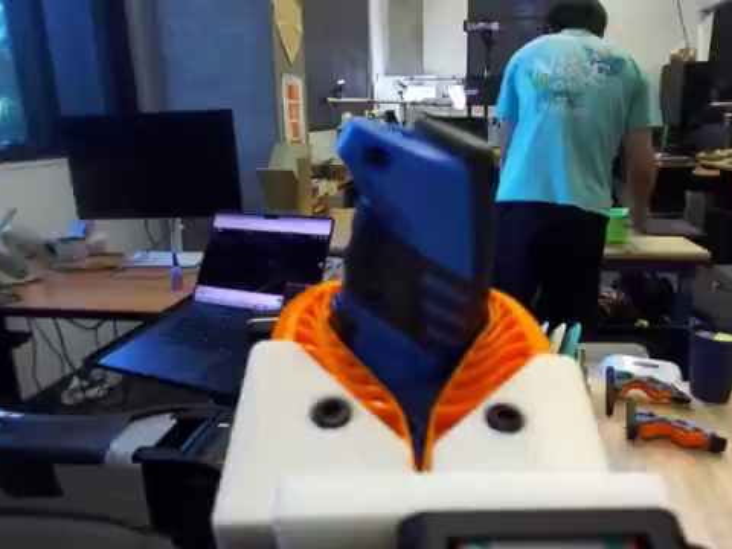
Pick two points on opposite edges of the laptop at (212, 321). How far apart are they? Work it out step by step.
Real size: about 38.0 cm
Opposite edges: (162, 378), (304, 217)
Size in pixels = sqrt((304 - 162)^2 + (378 - 217)^2) = 215 px
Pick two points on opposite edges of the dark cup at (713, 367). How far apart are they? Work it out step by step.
Real size: about 10.3 cm
Opposite edges: (710, 401), (717, 331)
Size in pixels = sqrt((717 - 710)^2 + (401 - 331)^2) = 70 px
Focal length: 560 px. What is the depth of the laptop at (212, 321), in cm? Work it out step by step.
Depth = focal length * real size / size in pixels = 560 * 38.0 / 215 = 99.0 cm
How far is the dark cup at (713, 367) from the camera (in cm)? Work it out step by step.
Depth = focal length * real size / size in pixels = 560 * 10.3 / 70 = 82.4 cm
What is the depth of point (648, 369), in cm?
91.5
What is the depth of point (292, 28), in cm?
329.1
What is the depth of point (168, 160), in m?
1.673
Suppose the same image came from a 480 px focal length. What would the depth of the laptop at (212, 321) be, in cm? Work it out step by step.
Depth = focal length * real size / size in pixels = 480 * 38.0 / 215 = 84.8 cm
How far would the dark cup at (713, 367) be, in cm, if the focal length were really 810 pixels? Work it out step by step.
Depth = focal length * real size / size in pixels = 810 * 10.3 / 70 = 119.2 cm
